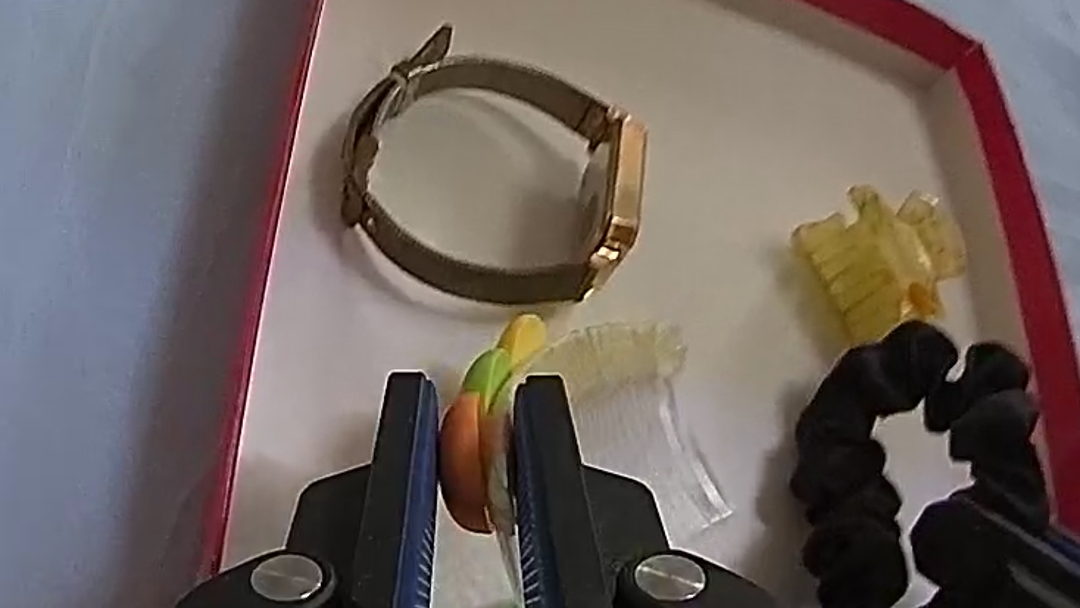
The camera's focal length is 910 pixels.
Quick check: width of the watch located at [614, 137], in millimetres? Roughly 61 millimetres.
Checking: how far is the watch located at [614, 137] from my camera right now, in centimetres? 18.6 centimetres or so.
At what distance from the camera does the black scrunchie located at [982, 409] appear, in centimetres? Looks like 16.7 centimetres.
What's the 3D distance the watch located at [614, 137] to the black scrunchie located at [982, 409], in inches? Around 3.9 inches, point to point.
